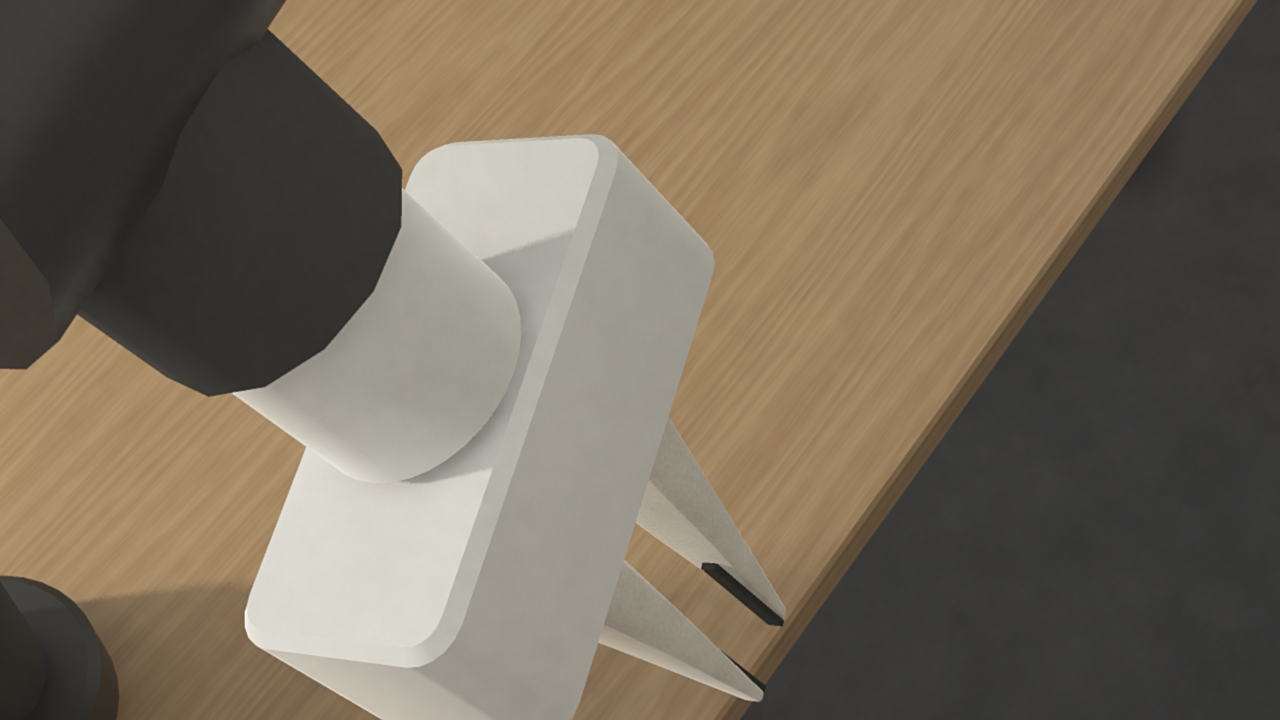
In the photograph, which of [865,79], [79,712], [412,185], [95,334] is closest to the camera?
[412,185]

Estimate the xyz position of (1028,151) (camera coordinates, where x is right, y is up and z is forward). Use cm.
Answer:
(18.1, 9.7, 96.0)

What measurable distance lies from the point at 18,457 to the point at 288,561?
21.52 inches

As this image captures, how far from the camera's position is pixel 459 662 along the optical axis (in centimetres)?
36.3

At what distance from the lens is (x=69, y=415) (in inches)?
35.62

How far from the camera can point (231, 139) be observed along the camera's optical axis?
0.313 meters

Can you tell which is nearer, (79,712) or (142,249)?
(142,249)

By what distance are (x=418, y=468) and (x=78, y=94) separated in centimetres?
11.6

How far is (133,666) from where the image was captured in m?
0.836

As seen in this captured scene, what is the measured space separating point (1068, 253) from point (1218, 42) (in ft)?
0.491

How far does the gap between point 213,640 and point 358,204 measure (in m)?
0.539

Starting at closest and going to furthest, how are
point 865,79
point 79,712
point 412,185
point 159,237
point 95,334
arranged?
point 159,237 → point 412,185 → point 79,712 → point 95,334 → point 865,79

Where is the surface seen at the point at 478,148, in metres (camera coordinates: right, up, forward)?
(-0.033, 0.043, 0.416)

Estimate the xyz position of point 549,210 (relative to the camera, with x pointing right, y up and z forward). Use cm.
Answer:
(-1.7, 2.9, 39.7)

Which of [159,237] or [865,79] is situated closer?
[159,237]

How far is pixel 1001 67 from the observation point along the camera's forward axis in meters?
0.990

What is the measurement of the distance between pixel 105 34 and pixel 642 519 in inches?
8.22

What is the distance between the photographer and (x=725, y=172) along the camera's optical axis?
96.2 centimetres

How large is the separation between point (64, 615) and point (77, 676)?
0.028 m

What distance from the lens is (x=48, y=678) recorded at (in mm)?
796

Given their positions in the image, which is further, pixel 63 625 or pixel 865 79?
pixel 865 79

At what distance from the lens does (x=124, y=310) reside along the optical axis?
0.325m

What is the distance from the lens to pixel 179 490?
881 mm
